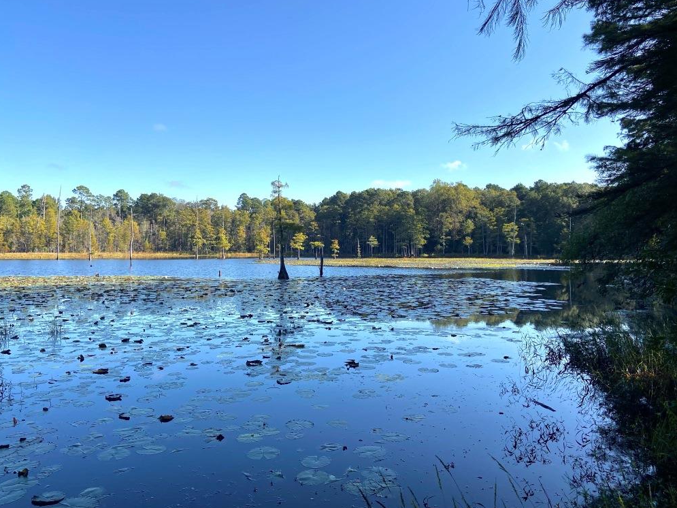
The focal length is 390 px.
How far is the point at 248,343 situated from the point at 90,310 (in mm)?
9035

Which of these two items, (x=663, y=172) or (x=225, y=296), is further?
(x=225, y=296)

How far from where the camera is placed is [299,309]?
52.1 feet

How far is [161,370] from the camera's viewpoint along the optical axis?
7666mm

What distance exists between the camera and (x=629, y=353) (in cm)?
706

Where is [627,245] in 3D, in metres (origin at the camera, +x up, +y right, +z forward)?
(0.12, 4.05, 5.46)

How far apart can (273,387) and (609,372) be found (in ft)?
20.4

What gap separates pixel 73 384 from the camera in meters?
6.78

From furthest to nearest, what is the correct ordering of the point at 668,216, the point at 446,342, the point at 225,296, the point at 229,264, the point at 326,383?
the point at 229,264, the point at 225,296, the point at 446,342, the point at 326,383, the point at 668,216

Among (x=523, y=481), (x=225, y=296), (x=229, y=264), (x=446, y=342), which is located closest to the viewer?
(x=523, y=481)

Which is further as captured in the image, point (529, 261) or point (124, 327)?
point (529, 261)

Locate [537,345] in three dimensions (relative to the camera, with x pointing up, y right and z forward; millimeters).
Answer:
(-2293, 4984, 9766)

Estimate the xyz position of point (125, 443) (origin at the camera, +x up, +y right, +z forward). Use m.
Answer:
(-2.27, -2.55, 4.71)

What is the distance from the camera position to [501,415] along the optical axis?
5708mm

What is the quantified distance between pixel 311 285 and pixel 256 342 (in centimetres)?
1685

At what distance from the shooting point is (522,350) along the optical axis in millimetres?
9403

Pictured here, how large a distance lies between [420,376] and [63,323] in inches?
449

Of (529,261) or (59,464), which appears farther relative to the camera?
(529,261)

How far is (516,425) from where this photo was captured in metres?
5.38

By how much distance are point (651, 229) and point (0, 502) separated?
7.50m

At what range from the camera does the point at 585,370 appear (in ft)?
25.6

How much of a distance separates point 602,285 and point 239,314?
1132cm

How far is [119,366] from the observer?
7.87 m
